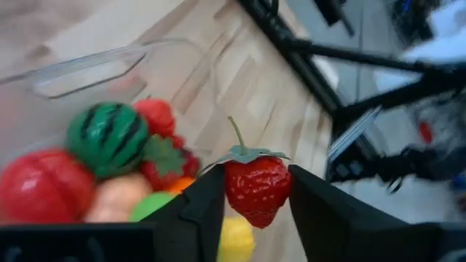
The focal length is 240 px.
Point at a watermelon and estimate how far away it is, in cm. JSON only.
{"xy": [110, 138], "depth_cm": 17.4}
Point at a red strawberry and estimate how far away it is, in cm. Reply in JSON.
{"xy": [255, 191], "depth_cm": 9.3}
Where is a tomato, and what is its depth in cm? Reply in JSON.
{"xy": [40, 185], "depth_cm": 14.9}
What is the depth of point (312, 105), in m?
0.531
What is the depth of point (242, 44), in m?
0.421
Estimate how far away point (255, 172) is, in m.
0.095
